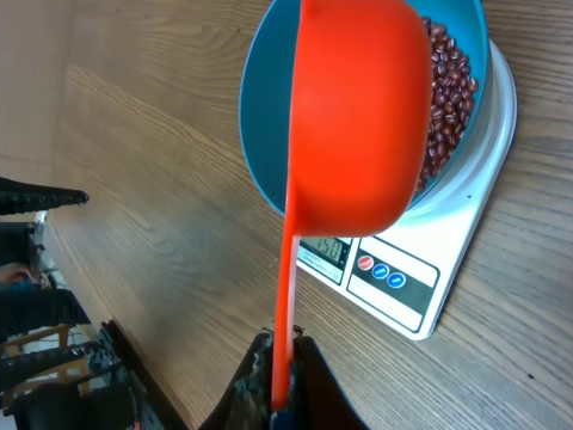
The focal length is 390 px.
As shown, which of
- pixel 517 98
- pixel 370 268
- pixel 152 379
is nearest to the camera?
pixel 517 98

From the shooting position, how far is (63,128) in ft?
2.695

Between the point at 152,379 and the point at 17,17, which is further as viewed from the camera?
the point at 17,17

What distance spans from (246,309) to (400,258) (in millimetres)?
208

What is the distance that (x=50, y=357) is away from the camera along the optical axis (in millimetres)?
230

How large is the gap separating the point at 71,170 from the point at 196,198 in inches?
17.49

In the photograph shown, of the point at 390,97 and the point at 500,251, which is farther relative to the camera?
the point at 500,251

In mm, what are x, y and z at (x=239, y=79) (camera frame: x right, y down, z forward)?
(-53, -152, 435)

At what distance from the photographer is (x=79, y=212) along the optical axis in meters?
0.761

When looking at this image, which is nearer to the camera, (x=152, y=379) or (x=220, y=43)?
(x=220, y=43)

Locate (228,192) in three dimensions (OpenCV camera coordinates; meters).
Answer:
(-0.066, -0.025, 0.448)

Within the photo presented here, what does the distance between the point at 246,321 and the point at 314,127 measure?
373 millimetres

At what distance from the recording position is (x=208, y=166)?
0.475 metres

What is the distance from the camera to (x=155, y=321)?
563mm

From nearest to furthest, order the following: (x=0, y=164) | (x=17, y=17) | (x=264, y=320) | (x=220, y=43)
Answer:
(x=264, y=320) < (x=220, y=43) < (x=17, y=17) < (x=0, y=164)

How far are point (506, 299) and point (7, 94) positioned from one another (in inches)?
36.21

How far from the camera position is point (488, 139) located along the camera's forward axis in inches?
8.93

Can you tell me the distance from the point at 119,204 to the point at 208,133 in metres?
0.256

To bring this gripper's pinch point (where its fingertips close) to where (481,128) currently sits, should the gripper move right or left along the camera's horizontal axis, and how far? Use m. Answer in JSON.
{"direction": "right", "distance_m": 0.110}

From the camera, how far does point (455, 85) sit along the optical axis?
0.747ft

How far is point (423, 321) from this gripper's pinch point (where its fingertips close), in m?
0.208

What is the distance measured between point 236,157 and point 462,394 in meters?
0.312

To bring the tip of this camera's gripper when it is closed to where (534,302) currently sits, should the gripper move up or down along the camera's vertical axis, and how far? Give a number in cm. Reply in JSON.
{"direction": "down", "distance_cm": 2.1}

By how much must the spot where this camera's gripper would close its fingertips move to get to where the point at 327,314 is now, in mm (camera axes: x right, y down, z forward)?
(36, 56, 258)

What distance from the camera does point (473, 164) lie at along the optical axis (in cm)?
23.0

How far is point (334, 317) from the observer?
1.140ft

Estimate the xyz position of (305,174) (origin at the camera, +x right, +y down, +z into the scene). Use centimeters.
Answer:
(0.4, -0.9, 8.8)
